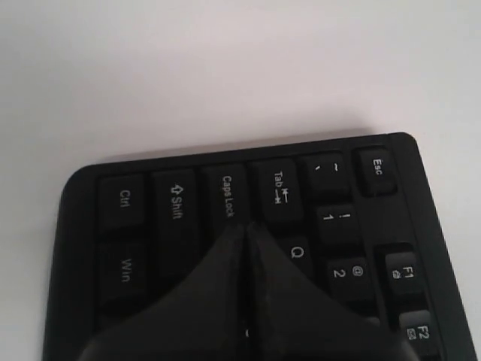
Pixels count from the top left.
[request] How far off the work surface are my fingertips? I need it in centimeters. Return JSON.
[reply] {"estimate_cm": 2.7}
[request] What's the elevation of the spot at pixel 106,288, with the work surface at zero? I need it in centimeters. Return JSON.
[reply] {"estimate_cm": 1.7}
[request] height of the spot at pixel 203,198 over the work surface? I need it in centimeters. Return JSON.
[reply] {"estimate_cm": 1.8}
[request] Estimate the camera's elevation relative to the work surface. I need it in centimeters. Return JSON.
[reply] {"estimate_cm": 15.1}
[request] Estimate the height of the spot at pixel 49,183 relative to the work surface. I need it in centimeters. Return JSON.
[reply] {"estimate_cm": 0.0}
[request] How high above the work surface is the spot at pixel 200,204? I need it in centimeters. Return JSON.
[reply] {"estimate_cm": 1.8}
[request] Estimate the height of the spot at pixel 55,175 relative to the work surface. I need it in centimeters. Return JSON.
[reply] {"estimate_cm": 0.0}
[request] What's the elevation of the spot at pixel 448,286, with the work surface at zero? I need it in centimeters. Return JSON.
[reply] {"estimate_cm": 2.0}
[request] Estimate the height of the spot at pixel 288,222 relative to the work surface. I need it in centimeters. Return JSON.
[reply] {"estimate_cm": 2.0}
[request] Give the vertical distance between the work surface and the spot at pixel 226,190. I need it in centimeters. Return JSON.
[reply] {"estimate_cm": 1.9}
